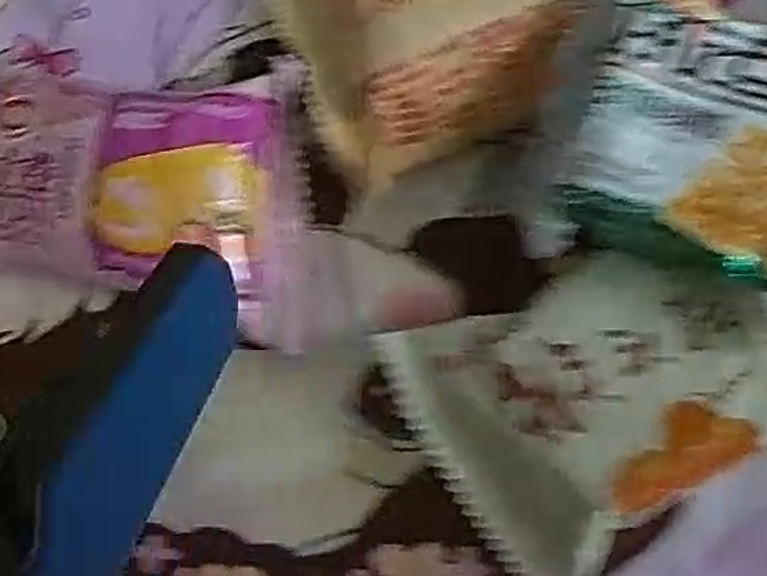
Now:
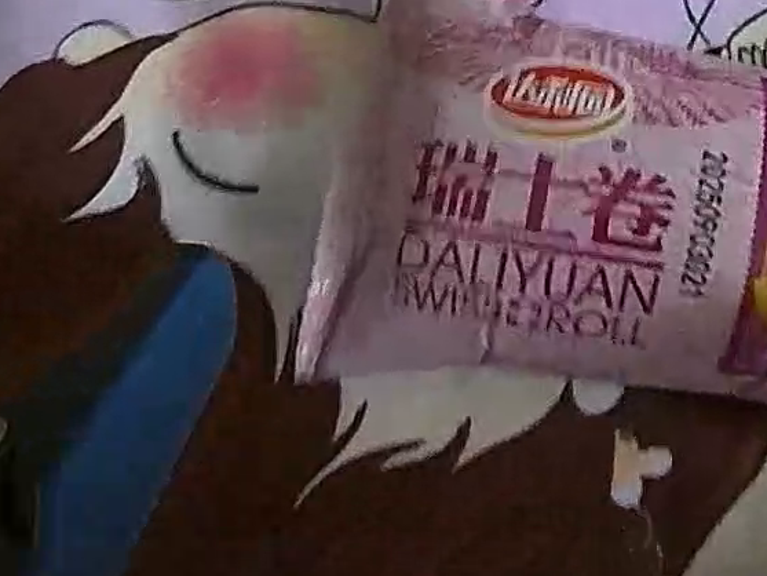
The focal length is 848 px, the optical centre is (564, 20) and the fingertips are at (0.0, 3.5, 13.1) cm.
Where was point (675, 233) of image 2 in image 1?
[54, 182]
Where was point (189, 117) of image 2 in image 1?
out of view
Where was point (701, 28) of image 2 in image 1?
[163, 70]
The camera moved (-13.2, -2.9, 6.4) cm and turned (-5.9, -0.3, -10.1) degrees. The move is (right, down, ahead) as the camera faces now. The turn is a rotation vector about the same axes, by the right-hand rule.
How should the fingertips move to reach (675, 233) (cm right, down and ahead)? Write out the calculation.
Match in image 1: (54, 182)
Lens distortion: too large to triangulate
Depth ≈ 10.5 cm
Right of the camera = (x − centre x) × depth ÷ focal length = (675 − 564) × 10.5 ÷ 848 = 1.4 cm
Down from the camera = (y − centre y) × depth ÷ focal length = (233 − 20) × 10.5 ÷ 848 = 2.6 cm
Offset = (right, down, depth) − fingertips = (1.4, 2.6, 10.5) − (0.0, 3.5, 13.1) = (1.4, -0.9, -2.6) cm
Would the fingertips close on that exact spot? maybe
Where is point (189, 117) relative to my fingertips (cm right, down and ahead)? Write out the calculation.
Match in image 1: out of view, so can't triangulate
Depth ≈ 13.6 cm
Right of the camera ≈ -6.5 cm
Down from the camera ≈ 1.7 cm
Offset = (right, down, depth) − fingertips = (-6.5, 1.7, 13.6) − (0.0, 3.5, 13.1) = (-6.5, -1.8, 0.5) cm
Would the fingertips close on that exact spot? no
